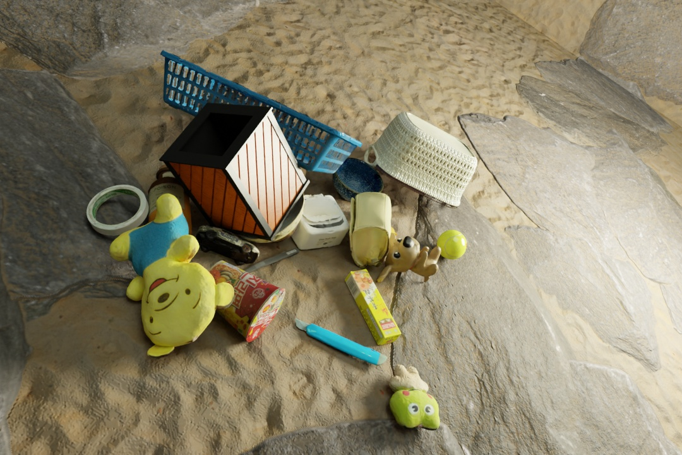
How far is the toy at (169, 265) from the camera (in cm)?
86.5
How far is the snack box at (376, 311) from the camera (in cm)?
107.6
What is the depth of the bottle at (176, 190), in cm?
99.4
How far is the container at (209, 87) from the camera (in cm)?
112.4
